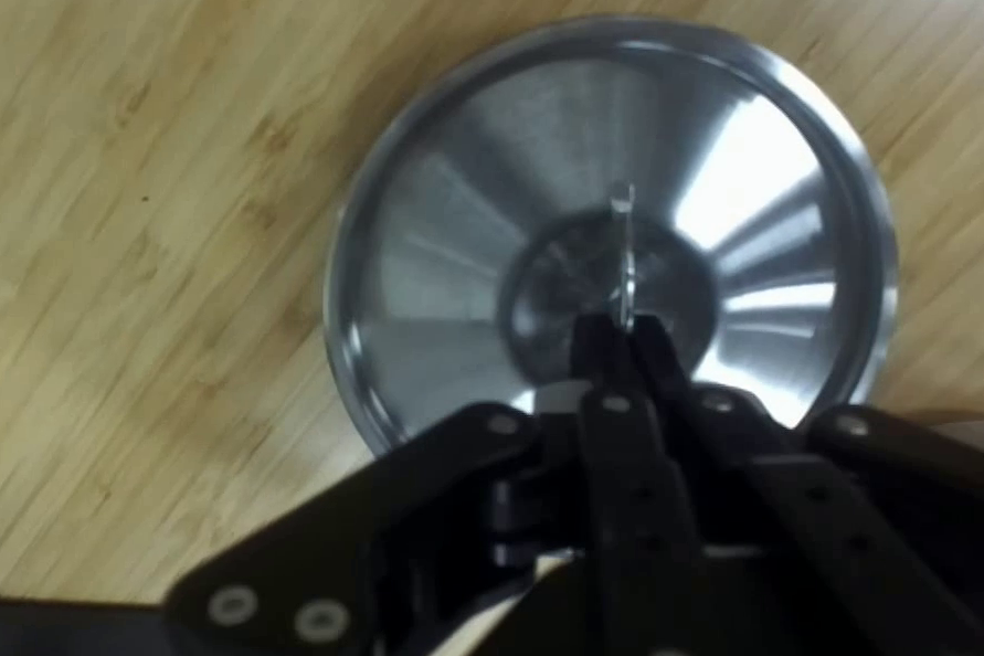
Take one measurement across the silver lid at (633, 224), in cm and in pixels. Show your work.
Physical span ~ 11.5 cm
Edge pixels: (335, 243), (887, 209)
Span in pixels = sqrt((887 - 335)**2 + (243 - 209)**2) = 553 px
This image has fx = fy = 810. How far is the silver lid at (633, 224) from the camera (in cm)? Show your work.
Distance from the camera = focal length * physical span / span in pixels = 810 * 11.5 / 553 = 16.8 cm
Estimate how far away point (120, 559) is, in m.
0.227
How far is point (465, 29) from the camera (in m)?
0.181
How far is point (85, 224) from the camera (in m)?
0.194
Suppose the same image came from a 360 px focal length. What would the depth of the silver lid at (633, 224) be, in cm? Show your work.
Distance from the camera = focal length * physical span / span in pixels = 360 * 11.5 / 553 = 7.5 cm
